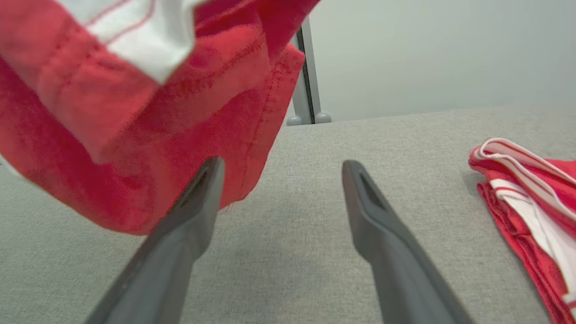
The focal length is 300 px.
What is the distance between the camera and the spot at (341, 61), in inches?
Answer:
Roughly 25.5 inches
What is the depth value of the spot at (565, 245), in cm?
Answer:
Roughly 18.9 centimeters
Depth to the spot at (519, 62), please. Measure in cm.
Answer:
Roughly 58.3 centimeters
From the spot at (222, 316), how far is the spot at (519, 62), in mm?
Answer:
Roughly 697 millimeters
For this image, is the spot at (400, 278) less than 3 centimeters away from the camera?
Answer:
No
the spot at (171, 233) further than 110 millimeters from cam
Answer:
No
